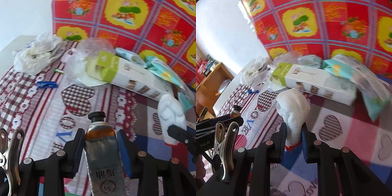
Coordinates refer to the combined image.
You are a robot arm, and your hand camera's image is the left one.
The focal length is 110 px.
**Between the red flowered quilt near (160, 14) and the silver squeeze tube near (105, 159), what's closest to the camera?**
silver squeeze tube

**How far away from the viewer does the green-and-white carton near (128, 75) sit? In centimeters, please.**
23.5

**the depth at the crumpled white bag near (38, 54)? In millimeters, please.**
256

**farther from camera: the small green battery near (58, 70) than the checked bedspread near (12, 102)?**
Yes

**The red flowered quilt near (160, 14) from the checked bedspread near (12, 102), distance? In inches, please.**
17.2

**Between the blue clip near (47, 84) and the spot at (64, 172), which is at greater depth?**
blue clip near (47, 84)

